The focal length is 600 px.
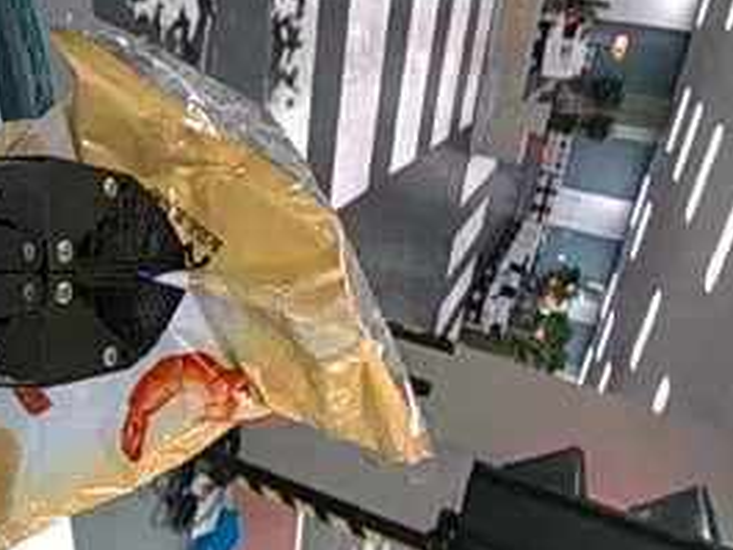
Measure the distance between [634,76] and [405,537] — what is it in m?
13.656

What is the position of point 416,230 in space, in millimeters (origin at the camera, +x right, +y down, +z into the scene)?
(433, -385, 5210)

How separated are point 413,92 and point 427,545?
317.1cm

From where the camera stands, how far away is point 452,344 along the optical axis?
2822mm

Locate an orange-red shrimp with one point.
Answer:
(164, 393)

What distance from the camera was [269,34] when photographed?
226.2 cm

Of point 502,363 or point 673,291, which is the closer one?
point 502,363

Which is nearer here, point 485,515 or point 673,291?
point 485,515

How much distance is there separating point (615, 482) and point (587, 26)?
7.682m

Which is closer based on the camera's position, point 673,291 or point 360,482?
point 360,482

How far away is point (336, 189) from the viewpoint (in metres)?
3.290

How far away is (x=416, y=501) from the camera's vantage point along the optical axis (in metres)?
2.639

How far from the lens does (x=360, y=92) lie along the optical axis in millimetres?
3246

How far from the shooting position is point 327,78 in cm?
282.1

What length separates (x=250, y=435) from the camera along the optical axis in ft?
9.517

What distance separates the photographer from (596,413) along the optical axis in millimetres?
2794

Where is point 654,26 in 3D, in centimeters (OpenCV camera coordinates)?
(610.5, -529.3, 1255.8)

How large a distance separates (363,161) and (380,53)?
615 mm
